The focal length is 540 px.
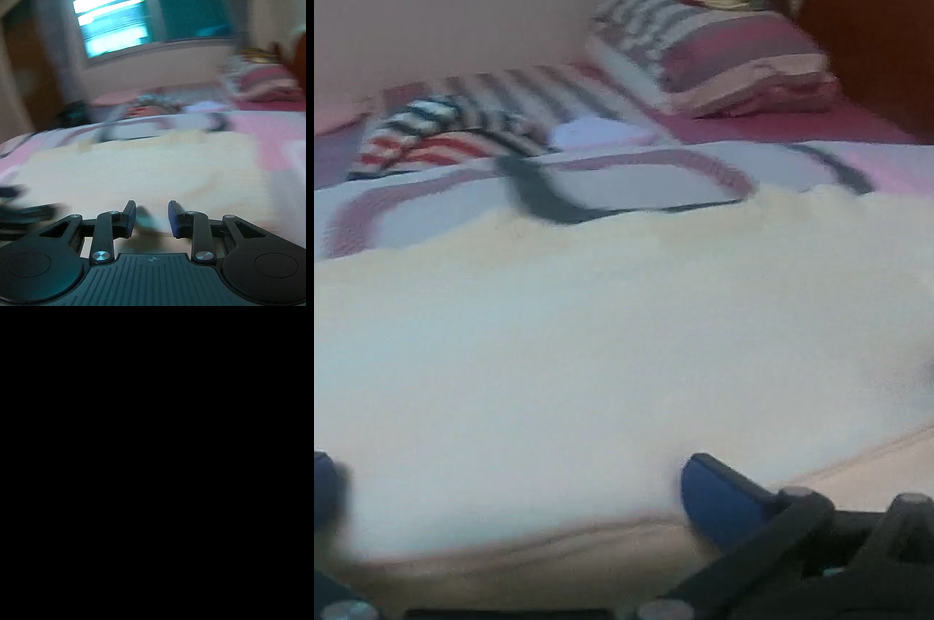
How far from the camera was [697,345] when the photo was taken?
0.676 feet

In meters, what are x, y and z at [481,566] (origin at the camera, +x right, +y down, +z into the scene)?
(-0.035, 0.067, 0.126)

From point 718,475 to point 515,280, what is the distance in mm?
138

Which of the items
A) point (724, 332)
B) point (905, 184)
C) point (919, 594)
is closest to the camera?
point (919, 594)

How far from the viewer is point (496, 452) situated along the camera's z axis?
6.27 inches

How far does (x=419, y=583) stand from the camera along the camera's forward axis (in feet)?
0.388

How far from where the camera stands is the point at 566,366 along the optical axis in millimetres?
192

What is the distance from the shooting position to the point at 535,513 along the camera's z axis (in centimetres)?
14.3

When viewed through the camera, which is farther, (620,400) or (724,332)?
(724,332)

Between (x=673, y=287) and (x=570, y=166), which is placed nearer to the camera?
(x=673, y=287)

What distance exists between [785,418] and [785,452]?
0.049ft

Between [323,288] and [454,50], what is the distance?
5.284 feet

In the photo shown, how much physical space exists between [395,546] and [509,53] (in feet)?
5.829

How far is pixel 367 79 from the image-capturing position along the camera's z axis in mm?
1462

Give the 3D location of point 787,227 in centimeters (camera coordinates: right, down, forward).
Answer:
(8.9, -4.5, 28.1)

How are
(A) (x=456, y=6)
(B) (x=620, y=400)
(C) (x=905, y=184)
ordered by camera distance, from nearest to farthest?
(B) (x=620, y=400), (C) (x=905, y=184), (A) (x=456, y=6)

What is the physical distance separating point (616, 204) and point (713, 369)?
12.8 cm

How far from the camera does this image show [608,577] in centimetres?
12.7

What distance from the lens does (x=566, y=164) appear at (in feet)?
1.097

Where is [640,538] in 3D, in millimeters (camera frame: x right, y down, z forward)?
(6, 62, 138)

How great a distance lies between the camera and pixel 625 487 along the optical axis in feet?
0.503

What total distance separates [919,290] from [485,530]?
9.29 inches
